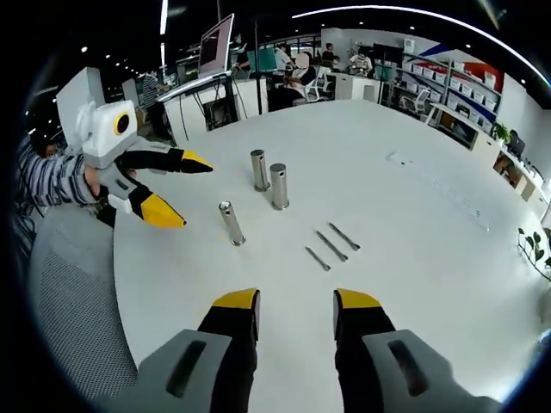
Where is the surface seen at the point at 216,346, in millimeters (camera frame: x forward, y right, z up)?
(52, -27, -52)

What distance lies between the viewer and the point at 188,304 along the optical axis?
0.161 meters

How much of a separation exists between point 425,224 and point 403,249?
0.247ft

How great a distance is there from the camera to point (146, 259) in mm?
197

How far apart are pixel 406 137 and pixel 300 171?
0.430m

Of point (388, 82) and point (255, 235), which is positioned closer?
point (255, 235)

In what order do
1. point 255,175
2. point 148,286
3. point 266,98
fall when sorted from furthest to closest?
point 266,98 > point 255,175 > point 148,286

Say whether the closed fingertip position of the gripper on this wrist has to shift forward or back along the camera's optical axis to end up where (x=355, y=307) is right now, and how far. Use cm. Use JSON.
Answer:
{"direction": "back", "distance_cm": 4.4}

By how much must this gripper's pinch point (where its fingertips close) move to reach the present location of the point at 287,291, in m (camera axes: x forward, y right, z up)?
(0.051, -0.004, -0.022)

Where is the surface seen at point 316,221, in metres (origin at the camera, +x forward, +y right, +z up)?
(0.240, 0.039, -0.015)

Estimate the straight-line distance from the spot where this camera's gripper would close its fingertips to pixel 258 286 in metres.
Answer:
0.067

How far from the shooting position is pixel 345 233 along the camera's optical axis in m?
0.224

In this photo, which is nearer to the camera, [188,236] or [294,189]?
[188,236]

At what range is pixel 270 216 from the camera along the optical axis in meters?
0.248

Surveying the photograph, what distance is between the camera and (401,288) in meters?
0.165

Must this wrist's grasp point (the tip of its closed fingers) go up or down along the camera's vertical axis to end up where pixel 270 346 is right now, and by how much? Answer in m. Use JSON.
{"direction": "down", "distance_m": 0.066}

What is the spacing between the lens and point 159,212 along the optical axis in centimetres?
14.0

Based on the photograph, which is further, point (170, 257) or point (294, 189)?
point (294, 189)

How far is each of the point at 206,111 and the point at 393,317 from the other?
2.448m

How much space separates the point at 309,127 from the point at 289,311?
45.7 cm

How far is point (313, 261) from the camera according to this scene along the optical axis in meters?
0.199

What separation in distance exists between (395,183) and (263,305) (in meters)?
0.298

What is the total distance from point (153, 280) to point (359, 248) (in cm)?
26.4

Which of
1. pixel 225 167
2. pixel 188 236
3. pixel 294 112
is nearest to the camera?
pixel 188 236

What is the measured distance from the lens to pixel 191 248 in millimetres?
212

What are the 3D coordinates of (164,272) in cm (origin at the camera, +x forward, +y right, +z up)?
(18.6, -15.6, -8.0)

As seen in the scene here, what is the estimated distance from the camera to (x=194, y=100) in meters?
1.482
